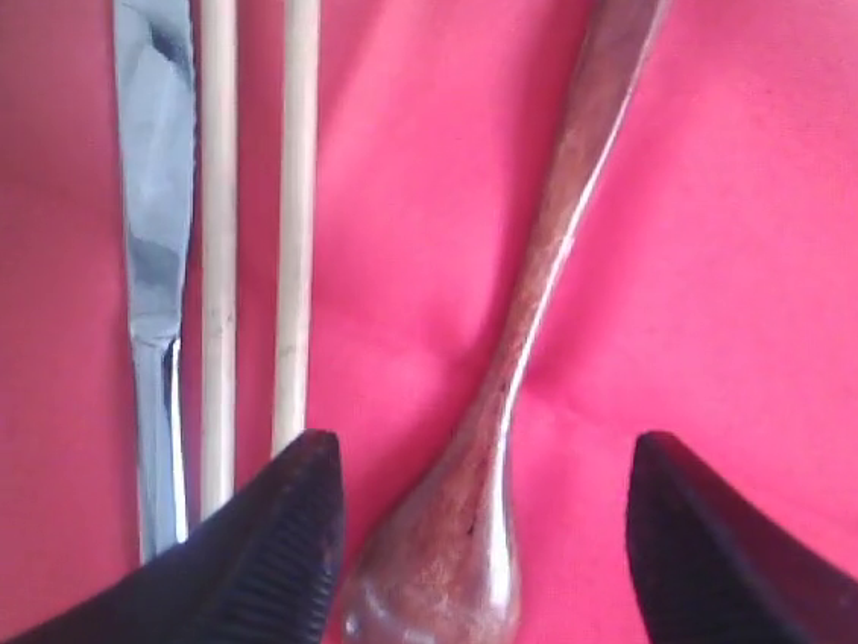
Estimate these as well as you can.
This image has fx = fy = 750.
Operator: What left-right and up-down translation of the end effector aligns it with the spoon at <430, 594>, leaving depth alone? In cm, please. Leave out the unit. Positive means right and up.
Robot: (-1.2, -4.7)
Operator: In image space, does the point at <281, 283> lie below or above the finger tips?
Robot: above
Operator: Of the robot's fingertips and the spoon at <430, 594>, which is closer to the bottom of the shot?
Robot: the spoon at <430, 594>
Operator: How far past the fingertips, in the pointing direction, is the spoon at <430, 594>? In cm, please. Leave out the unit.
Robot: 2.8
